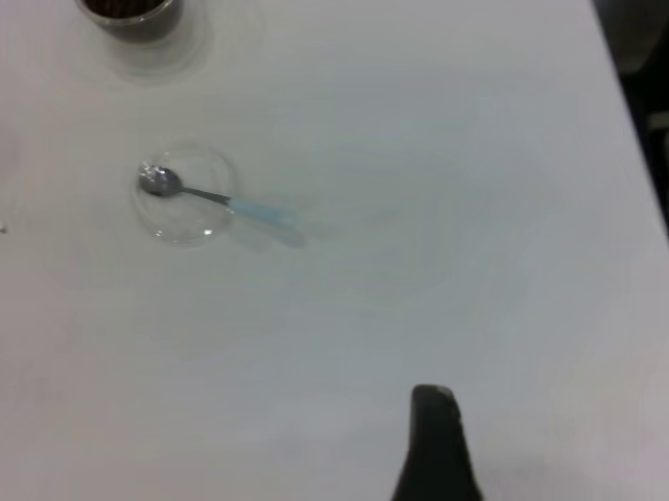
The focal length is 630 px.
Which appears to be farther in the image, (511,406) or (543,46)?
(543,46)

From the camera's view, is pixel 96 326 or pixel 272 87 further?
pixel 272 87

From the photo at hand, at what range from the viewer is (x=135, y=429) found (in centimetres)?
46.1

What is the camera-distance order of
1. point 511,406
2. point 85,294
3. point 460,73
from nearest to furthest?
1. point 511,406
2. point 85,294
3. point 460,73

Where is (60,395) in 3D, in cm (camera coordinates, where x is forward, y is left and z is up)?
(47.2, 19.8, -10.2)

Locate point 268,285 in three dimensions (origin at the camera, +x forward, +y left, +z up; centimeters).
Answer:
(49.0, 4.7, -2.2)

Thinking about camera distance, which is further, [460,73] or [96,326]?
[460,73]

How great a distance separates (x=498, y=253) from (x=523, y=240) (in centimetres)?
2.2

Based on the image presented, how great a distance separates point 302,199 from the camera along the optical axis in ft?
1.682

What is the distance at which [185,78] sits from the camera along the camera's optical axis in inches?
21.91

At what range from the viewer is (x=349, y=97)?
1.776 feet

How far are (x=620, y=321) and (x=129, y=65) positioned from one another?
45.4 centimetres

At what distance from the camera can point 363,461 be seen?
445 mm

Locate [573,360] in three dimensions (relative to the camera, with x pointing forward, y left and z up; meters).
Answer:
(0.459, -0.175, -0.075)

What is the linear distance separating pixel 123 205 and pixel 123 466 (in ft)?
0.664

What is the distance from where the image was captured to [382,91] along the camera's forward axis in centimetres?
54.1

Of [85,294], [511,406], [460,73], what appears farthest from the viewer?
[460,73]

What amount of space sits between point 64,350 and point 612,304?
0.408 meters

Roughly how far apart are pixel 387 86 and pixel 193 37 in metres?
0.180

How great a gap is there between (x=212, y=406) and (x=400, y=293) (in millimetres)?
162

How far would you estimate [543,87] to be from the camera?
1.750ft

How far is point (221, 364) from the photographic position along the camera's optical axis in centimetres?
47.3

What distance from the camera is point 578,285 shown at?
476 millimetres
